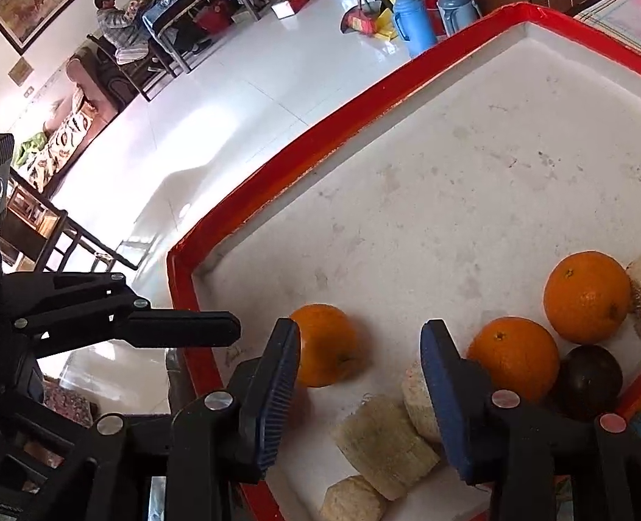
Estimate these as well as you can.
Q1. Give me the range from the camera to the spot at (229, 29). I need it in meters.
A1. 3.25

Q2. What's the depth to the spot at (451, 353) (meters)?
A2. 0.10

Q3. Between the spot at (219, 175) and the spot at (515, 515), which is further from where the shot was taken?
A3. spot at (219, 175)

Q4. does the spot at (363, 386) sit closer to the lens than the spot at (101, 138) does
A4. yes

